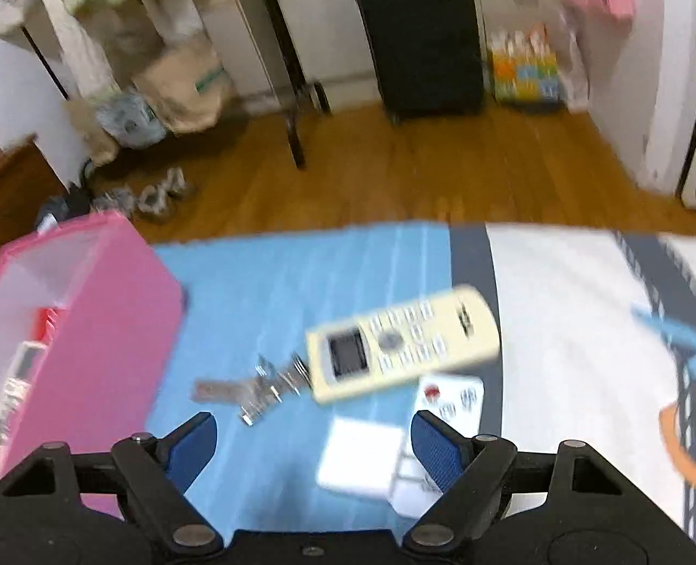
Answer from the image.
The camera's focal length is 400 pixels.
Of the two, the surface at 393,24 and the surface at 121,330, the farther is the surface at 393,24.
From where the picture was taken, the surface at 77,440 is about 19.9 centimetres away.
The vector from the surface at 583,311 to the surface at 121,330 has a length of 32.6 centimetres.
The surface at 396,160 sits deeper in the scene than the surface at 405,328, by 92.9 centimetres.
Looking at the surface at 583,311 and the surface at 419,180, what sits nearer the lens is the surface at 583,311.
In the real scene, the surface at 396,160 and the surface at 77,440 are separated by 114.4 centimetres, point to point.
